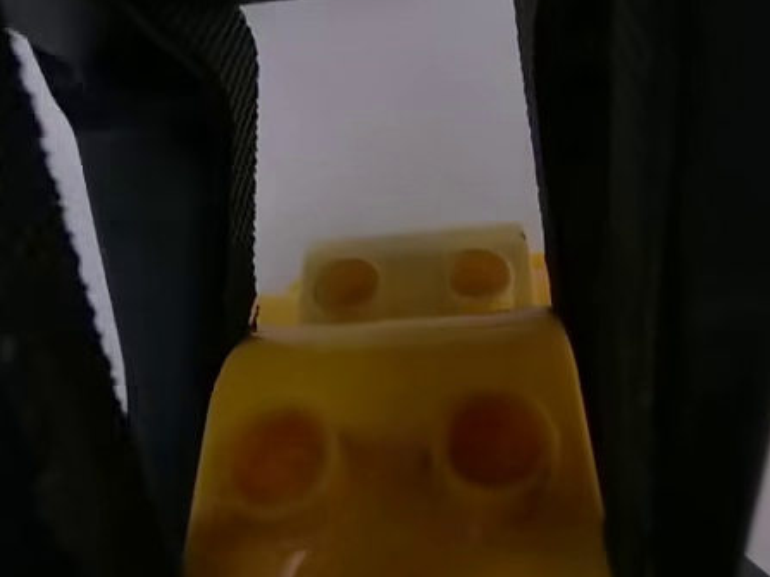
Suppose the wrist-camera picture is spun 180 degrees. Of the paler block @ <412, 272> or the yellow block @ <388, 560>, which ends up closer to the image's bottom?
the paler block
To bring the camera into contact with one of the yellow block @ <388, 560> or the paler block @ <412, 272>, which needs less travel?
the yellow block
